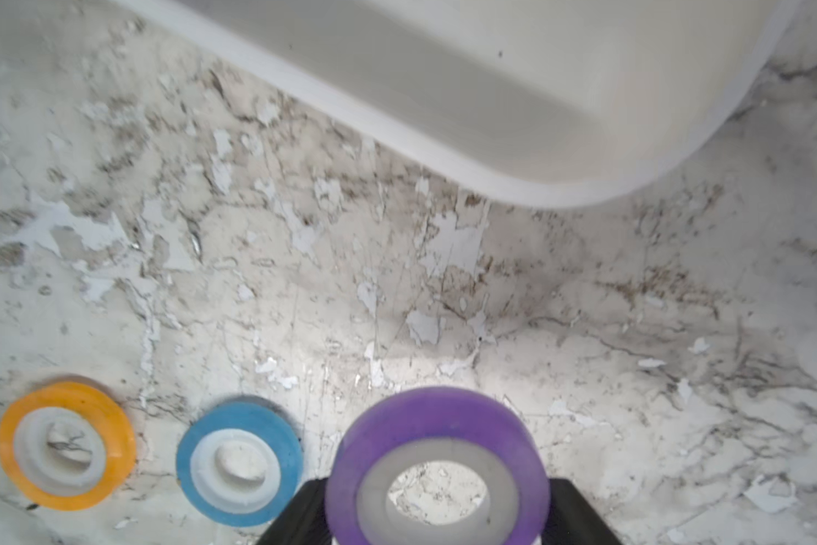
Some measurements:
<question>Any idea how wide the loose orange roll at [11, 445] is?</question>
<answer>Around 2.2 inches across.</answer>
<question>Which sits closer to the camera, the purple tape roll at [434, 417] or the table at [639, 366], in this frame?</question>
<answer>the purple tape roll</answer>
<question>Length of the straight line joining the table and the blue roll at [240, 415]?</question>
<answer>Around 7.0 inches.</answer>
